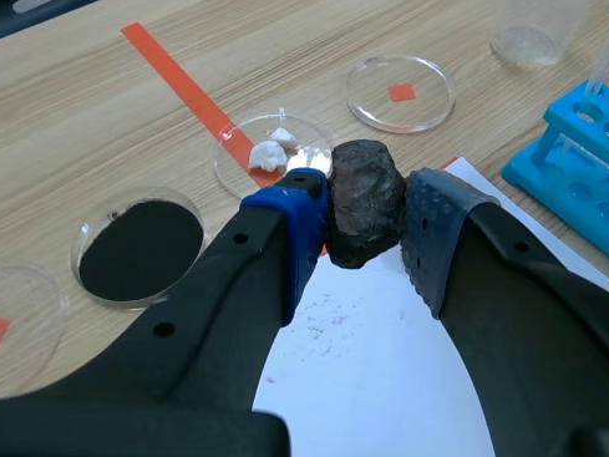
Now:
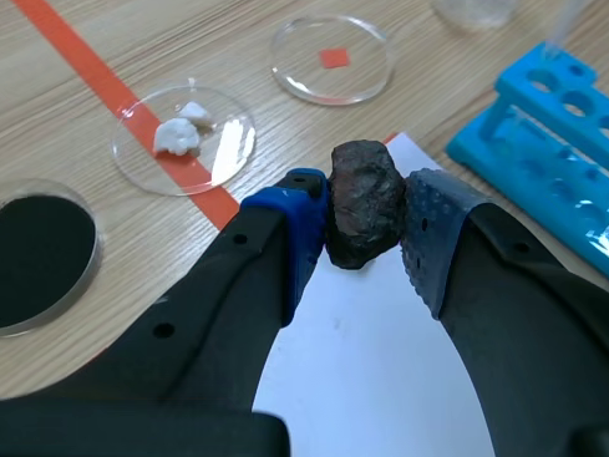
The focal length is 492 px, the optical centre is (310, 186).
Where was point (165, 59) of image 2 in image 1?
[256, 92]
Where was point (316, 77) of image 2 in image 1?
[386, 109]
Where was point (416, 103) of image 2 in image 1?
[475, 132]
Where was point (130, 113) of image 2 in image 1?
[228, 136]
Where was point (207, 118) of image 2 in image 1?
[293, 141]
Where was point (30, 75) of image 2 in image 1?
[148, 104]
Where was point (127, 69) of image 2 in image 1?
[226, 100]
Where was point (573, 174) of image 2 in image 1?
out of view
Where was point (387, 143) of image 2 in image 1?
[448, 166]
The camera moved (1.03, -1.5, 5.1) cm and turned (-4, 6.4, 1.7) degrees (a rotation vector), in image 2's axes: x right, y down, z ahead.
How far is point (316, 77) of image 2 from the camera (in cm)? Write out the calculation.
In image 1: (386, 109)
Lens distortion: small
Without the rotation = (386, 109) rotated by (4, -6.4, -1.7) degrees = (328, 73)
Shift in x = 328 - 316 = 12 px
Pixels from centre = 328 - 310 = 18 px
Depth = (focal length · move right - pixels from centre · move ahead) / shift = (492 · 1.03 - 18 · 5.1) / 12 = (506.76 - 91.8) / 12 = 414.96 / 12 = 34.6 cm
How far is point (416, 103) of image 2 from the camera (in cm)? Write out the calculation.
In image 1: (475, 132)
Lens distortion: small
Without the rotation = (475, 132) rotated by (4, -6.4, -1.7) degrees = (415, 95)
Shift in y = 95 - 103 = -8 px, too small to triangulate
Depth ≈ 34.4 cm
